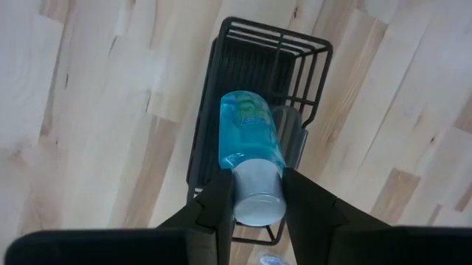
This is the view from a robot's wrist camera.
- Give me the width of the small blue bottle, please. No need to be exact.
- 30mm
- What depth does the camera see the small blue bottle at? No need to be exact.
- 110mm
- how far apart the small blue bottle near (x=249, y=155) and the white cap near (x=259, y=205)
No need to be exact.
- 25mm
